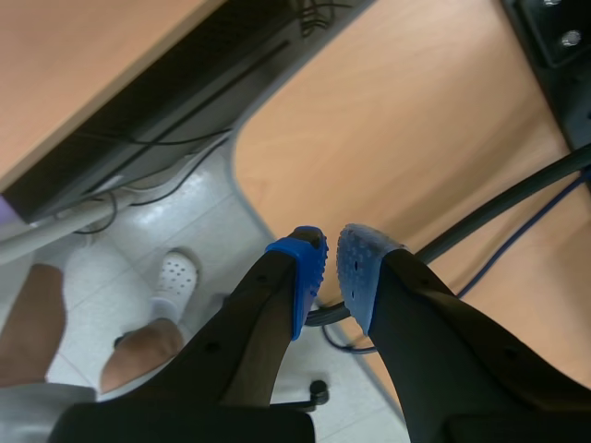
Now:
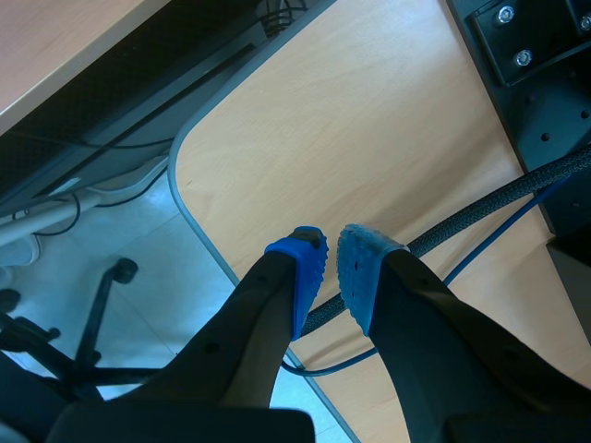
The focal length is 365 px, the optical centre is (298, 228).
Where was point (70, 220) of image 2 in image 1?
[108, 218]
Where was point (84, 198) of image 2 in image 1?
[120, 197]
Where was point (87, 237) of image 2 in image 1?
[122, 235]
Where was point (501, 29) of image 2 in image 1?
[548, 10]
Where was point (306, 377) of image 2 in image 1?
[355, 355]
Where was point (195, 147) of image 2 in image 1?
[252, 136]
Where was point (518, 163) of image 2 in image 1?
[564, 142]
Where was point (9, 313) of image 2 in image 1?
hidden
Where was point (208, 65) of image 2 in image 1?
[247, 63]
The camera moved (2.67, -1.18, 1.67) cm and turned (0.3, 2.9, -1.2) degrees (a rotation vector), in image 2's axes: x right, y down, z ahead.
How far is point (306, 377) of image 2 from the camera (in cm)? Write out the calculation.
In image 1: (355, 355)
Lens distortion: small
With the camera's turn undone = (355, 355) rotated by (-0.3, -2.9, 1.2) degrees = (334, 357)
Shift in x = 334 - 306 = 28 px
Pixels from centre = 334 - 298 = 36 px
Depth = (focal length · move right - pixels from centre · move ahead) / shift = (365 · 2.67 - 36 · 1.67) / 28 = (974.55 - 60.12) / 28 = 914.43 / 28 = 32.7 cm
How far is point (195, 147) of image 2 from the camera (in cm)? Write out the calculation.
In image 1: (252, 136)
Lens distortion: small
With the camera's turn undone = (252, 136) rotated by (-0.3, -2.9, 1.2) degrees = (235, 136)
Shift in x = 235 - 195 = 40 px
Pixels from centre = 235 - 298 = -63 px
Depth = (focal length · move right - pixels from centre · move ahead) / shift = (365 · 2.67 - (-63) · 1.67) / 40 = (974.55 - (-105.21)) / 40 = 1079.76 / 40 = 27.0 cm
